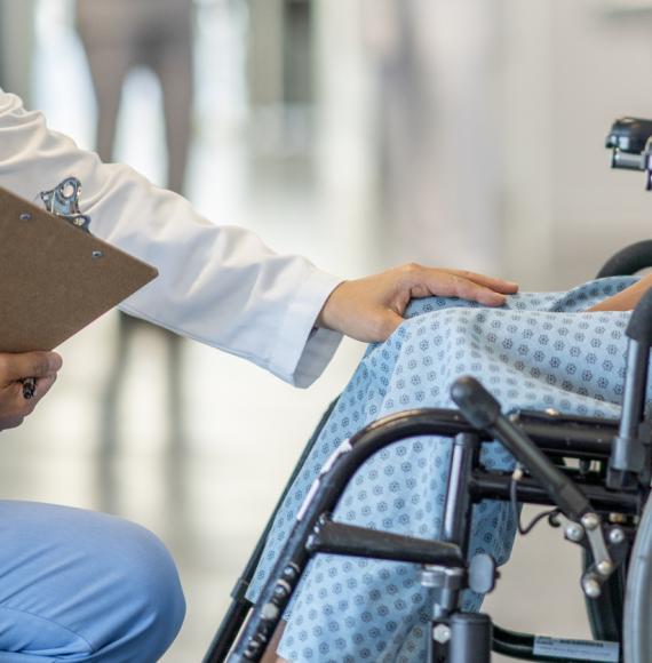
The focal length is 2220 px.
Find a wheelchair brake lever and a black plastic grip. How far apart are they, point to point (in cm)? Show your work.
Wheelchair brake lever: at (542, 472), depth: about 177.8 cm
Black plastic grip: at (475, 402), depth: about 176.3 cm
Gap across the image: about 7.9 cm
Depth gap = 177.8 - 176.3 = 1.5 cm
Distance = sqrt(gap across the image^2 + depth gap^2) = sqrt(7.9^2 + 1.5^2) = 8.0 cm
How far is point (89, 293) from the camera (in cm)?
204.0
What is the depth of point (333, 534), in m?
1.804
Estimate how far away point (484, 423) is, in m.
1.774
